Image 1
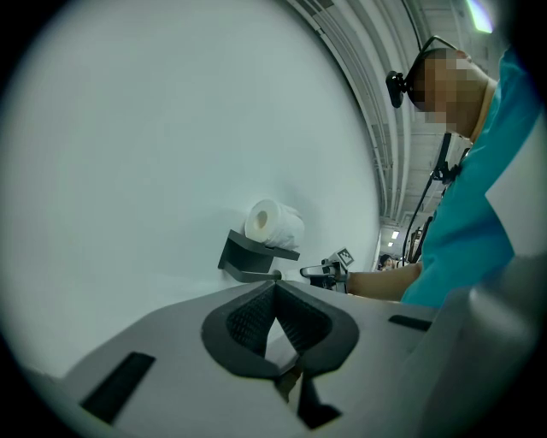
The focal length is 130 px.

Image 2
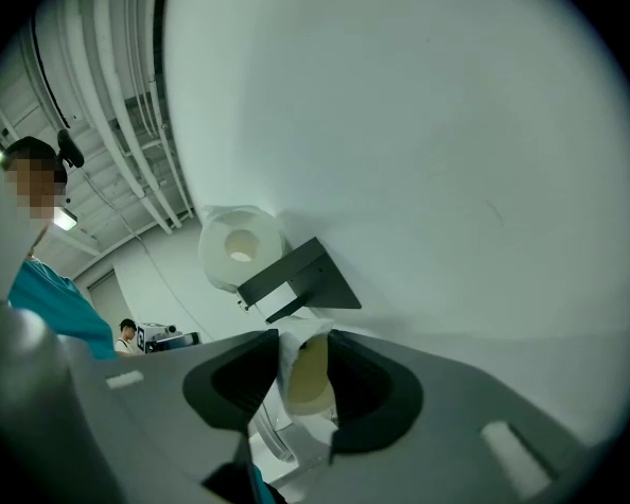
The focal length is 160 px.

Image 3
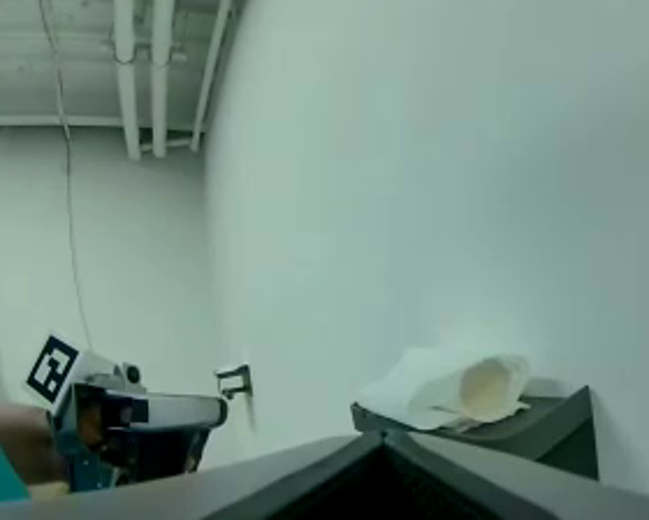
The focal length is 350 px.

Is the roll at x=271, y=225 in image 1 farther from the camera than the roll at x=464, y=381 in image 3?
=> Yes
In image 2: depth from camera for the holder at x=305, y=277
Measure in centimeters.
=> 23.9
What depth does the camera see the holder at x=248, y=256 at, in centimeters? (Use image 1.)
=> 33.0
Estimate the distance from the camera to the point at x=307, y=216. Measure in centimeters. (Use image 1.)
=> 49.5
